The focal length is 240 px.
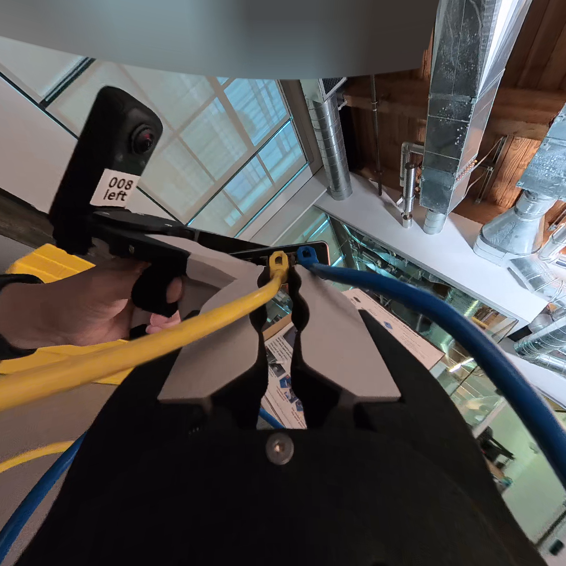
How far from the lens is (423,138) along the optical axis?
278.9cm

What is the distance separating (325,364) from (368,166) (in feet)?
14.14

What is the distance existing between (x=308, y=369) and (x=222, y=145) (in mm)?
3354

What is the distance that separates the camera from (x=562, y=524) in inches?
97.00

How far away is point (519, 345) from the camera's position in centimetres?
267.5

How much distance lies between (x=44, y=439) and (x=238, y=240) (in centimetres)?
34.7

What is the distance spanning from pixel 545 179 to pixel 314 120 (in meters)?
2.09

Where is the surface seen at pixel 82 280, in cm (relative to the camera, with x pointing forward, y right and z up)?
(17.3, -14.6, 0.2)

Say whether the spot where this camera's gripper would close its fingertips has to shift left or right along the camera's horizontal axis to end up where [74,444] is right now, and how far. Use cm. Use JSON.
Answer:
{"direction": "left", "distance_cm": 10.9}

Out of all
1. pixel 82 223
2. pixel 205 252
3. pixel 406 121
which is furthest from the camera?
pixel 406 121

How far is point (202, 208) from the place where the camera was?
10.377ft

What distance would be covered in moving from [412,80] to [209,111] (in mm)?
2106

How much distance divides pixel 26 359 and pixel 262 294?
0.40 metres

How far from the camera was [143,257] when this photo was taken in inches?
5.75

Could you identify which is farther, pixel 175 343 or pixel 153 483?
pixel 175 343

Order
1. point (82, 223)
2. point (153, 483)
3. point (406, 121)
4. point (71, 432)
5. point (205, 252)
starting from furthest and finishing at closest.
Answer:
point (406, 121), point (71, 432), point (82, 223), point (205, 252), point (153, 483)

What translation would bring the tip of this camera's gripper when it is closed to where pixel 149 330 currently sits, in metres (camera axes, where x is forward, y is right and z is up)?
(0.051, -0.109, -0.046)

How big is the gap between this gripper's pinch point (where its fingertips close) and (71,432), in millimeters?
390

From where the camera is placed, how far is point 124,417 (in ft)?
0.20

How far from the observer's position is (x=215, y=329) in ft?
0.25

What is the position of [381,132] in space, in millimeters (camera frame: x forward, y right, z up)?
(3155, 1314, 2000)

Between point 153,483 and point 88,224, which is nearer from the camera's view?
point 153,483

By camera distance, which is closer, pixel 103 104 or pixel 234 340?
pixel 234 340

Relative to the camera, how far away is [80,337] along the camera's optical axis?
0.606 ft

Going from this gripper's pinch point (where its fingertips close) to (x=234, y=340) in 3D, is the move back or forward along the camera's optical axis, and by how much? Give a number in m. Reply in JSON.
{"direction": "back", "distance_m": 0.064}

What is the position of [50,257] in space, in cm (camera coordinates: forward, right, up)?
(43.0, -42.1, 4.7)

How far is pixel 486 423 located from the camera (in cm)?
297.2
